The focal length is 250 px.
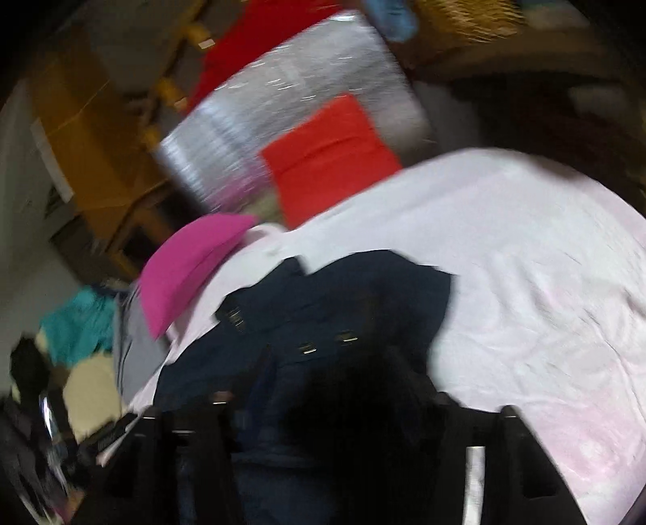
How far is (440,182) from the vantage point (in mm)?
440

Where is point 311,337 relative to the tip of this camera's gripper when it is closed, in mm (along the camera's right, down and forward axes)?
(-18, 19, 118)

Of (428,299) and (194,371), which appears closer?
(428,299)

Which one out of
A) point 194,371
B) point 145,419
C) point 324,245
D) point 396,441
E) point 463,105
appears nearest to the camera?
point 145,419

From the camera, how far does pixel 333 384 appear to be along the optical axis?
0.647 ft

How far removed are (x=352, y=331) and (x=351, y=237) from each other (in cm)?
26.6

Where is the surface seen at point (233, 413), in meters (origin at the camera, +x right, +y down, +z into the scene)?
(-0.030, 0.042, 0.067)

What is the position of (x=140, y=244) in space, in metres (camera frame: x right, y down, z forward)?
(-0.804, -0.164, 0.834)

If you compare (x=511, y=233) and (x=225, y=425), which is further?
(x=511, y=233)

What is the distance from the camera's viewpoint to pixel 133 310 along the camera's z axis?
23.90 inches

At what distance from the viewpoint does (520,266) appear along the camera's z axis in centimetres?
21.2

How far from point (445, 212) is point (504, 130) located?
2.200 feet

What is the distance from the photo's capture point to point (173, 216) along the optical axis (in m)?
0.892

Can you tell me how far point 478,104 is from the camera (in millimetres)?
604

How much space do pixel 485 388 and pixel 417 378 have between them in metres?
0.130

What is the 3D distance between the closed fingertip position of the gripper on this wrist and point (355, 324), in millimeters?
100

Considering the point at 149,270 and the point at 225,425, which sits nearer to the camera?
the point at 225,425

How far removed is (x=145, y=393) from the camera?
481 millimetres

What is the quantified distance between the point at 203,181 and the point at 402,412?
3.552 feet

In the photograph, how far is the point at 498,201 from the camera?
0.302m

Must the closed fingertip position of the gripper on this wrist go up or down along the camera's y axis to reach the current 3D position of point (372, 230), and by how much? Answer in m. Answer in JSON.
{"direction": "up", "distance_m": 0.129}

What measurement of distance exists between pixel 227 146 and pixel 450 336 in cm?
96.0

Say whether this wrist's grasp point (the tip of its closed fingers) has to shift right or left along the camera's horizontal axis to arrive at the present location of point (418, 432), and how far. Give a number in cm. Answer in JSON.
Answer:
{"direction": "right", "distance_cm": 2.9}

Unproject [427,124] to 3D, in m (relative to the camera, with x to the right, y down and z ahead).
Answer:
(0.358, -0.568, 0.710)

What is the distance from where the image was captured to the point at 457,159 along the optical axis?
1.611ft

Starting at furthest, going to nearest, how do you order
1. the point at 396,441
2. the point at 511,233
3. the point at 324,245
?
1. the point at 324,245
2. the point at 511,233
3. the point at 396,441

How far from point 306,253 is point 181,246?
0.337 meters
